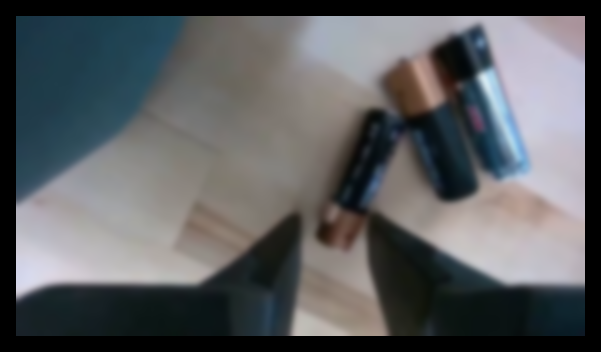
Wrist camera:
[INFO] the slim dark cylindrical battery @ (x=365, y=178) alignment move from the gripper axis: Right: 0.4 inches and up: 1.0 inches.
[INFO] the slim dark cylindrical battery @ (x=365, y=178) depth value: 3.5 inches.
